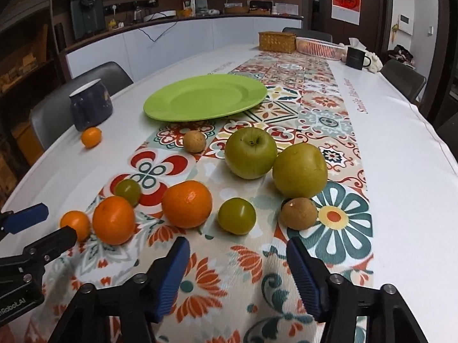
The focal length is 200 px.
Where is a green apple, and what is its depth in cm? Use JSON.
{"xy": [251, 153], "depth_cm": 16.3}
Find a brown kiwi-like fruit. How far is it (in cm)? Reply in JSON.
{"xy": [299, 213], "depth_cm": 14.1}
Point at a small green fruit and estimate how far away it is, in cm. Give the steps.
Location: (237, 215)
Edges: (219, 207), (254, 225)
Size in pixels = √((254 − 219)² + (225 − 207)²) = 39 px
True size ≈ 2.9 cm
Depth = focal length × true size / size in pixels = 200 × 2.9 / 39 = 14.9 cm
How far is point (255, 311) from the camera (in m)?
0.113
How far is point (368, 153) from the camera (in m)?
0.224
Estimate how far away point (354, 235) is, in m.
0.147
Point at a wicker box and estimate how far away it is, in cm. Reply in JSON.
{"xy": [277, 42], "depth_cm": 70.0}
